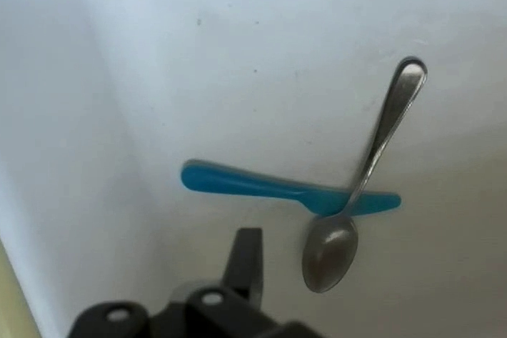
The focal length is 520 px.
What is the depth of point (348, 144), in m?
0.406
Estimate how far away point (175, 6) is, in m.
0.369
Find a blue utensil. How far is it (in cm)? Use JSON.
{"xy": [210, 178], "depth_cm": 40.1}
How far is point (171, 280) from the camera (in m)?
0.431
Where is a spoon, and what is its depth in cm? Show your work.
Pixel: (330, 246)
Opposite edges: (312, 291), (405, 58)
Span in pixels = sqrt((405 - 312)^2 + (291 - 58)^2) = 251 px
Actual span: about 19.5 cm
Distance = focal length * actual span / span in pixels = 520 * 19.5 / 251 = 40.4 cm
